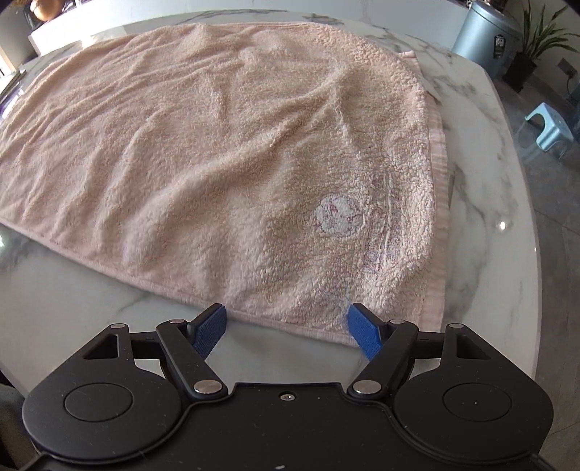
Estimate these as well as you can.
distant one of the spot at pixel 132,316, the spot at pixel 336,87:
the spot at pixel 336,87
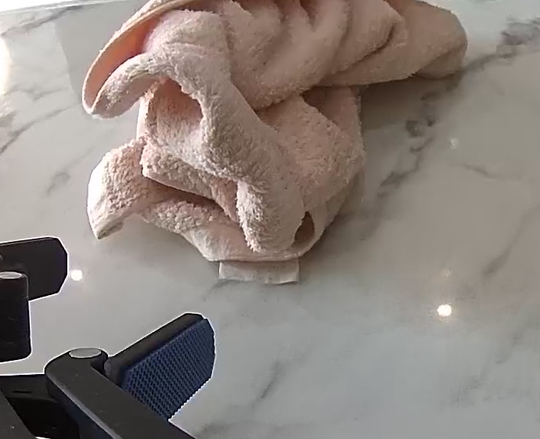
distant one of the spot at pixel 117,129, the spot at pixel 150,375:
the spot at pixel 117,129
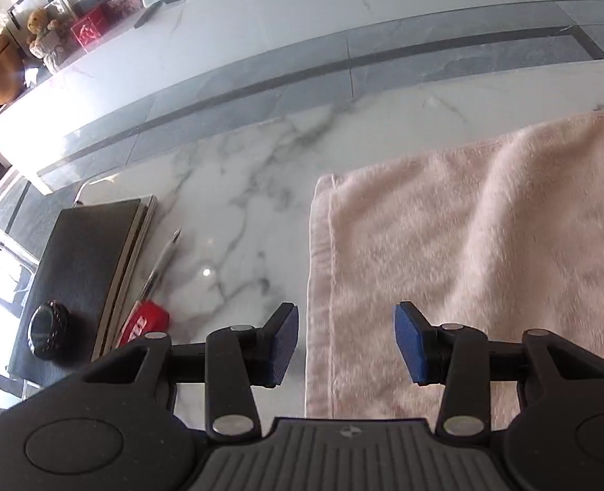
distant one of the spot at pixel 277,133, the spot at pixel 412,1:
the spot at pixel 412,1
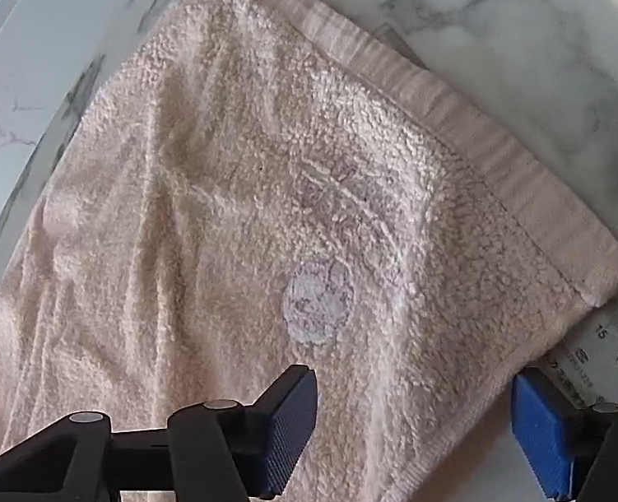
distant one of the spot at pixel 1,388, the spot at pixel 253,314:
the spot at pixel 1,388
